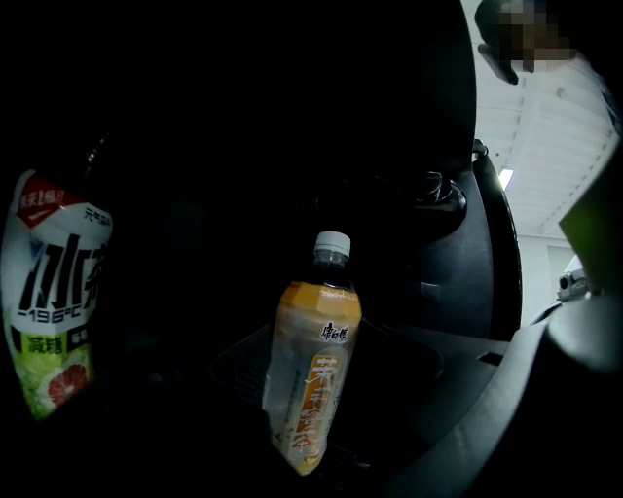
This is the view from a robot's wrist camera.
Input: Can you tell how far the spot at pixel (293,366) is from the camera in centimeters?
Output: 7.5
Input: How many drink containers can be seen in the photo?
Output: There are two drink bottles in view.
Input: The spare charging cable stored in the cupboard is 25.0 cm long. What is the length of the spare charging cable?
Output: 25.0 cm
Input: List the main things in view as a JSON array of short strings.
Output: ["bottle with an orange label and white cap", "bottle with a white, red and green label", "white ceiling", "ceiling light", "dark curved surfaces"]
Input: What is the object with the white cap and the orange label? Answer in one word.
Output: Bottle
